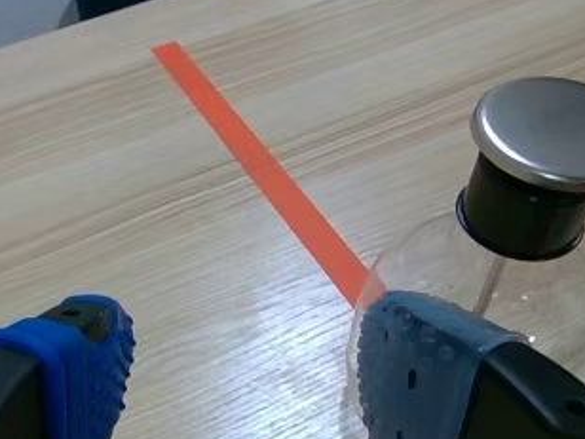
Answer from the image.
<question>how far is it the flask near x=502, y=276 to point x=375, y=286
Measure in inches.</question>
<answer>Around 2.1 inches.</answer>
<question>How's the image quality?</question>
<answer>Slightly soft, with some glare.</answer>
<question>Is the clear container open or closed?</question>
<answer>It's closed by a black stopper with a silver top.</answer>
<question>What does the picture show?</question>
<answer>A gripper with blue-covered fingers is over a light wood-grain surface with an orange-red strip on it, next to a clear rounded container with a black and silver top.</answer>
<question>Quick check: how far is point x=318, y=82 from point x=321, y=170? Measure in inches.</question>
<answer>approx 3.3 inches</answer>
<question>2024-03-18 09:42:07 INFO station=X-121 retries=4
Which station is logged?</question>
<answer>The station is X-121.</answer>
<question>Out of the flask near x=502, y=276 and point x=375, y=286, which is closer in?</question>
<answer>the flask near x=502, y=276</answer>
